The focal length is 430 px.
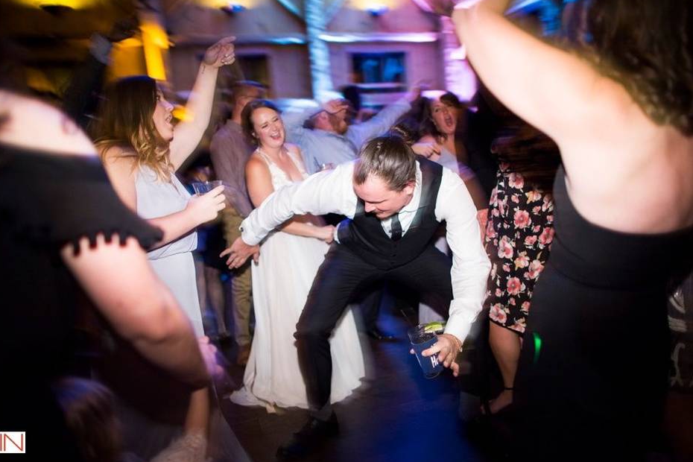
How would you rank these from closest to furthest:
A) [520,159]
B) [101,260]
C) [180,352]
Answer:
1. [101,260]
2. [180,352]
3. [520,159]

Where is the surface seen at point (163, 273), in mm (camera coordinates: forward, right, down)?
(1681, -707, 166)

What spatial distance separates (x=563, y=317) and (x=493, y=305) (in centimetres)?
104

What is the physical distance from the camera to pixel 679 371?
1443 mm

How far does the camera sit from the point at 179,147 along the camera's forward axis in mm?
1954

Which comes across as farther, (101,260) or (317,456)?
(317,456)

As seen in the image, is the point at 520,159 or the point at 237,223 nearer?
the point at 520,159

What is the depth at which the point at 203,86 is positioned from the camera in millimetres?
1975

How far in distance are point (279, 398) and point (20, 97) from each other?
2.02 m

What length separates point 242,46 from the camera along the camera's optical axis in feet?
27.8

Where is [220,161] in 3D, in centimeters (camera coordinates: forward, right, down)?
(307, -89, -49)

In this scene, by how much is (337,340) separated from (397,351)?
0.65 m

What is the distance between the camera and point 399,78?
9.62 metres

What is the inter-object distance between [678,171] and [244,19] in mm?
8965

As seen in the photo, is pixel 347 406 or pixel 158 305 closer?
pixel 158 305

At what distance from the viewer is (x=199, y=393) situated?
52.9 inches

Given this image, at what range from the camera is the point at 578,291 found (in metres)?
1.03

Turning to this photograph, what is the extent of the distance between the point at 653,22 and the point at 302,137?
283cm

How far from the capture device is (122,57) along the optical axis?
672 cm

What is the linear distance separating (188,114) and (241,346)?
172 centimetres

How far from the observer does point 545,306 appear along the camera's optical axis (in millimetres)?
1096

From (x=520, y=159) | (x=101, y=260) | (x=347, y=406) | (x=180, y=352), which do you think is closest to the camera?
(x=101, y=260)

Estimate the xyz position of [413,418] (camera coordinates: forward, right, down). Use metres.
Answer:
(2.20, 0.34, 0.95)
